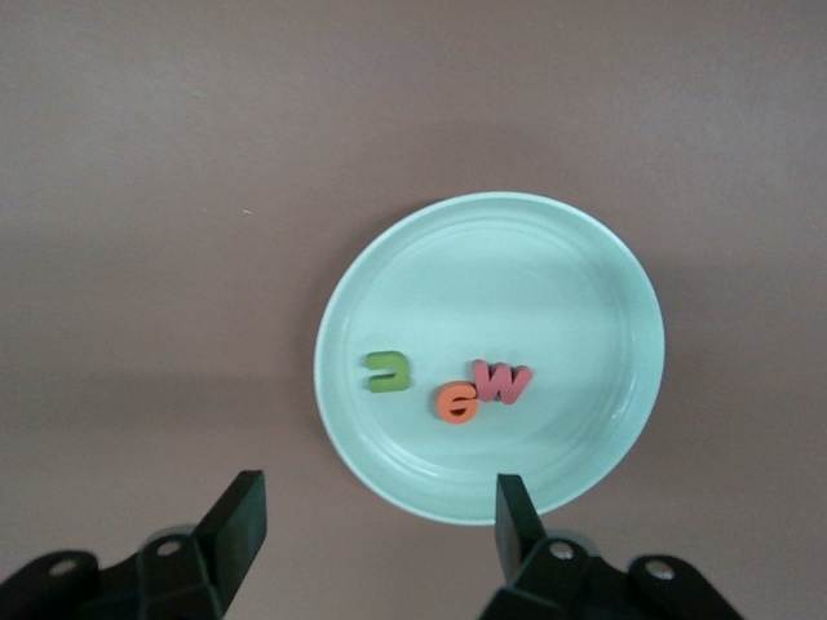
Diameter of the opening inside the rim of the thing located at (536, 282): 191mm
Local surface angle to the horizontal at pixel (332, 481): 0 degrees
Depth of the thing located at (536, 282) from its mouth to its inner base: 22mm
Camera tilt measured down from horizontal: 76 degrees
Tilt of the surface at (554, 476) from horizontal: 39 degrees
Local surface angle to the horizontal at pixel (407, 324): 4 degrees
